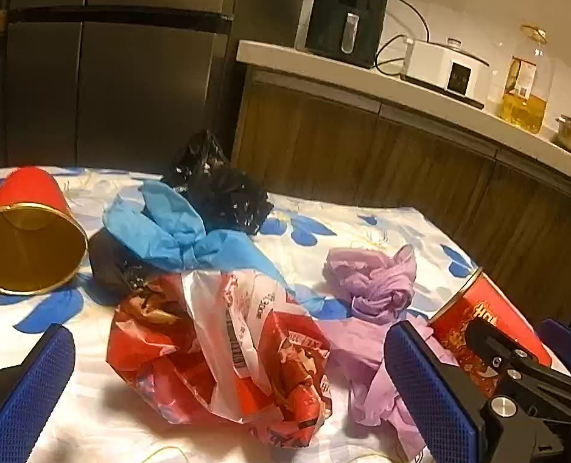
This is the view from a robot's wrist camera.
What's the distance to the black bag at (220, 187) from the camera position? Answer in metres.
approx. 0.272 m
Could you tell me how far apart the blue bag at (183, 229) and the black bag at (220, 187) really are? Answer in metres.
approx. 0.047 m
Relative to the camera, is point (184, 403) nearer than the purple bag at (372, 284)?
yes
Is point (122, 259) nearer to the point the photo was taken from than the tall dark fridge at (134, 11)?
yes
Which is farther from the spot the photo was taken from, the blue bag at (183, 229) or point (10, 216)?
the blue bag at (183, 229)
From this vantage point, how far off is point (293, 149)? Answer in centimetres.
approx. 86.7 cm
